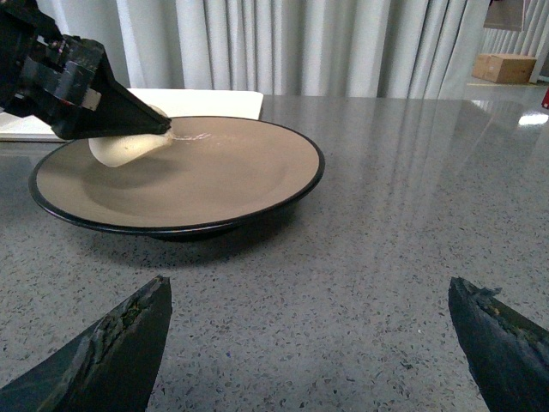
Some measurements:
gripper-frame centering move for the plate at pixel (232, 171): 4.9 cm left, 6.0 cm down.
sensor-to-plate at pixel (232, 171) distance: 32.3 cm.
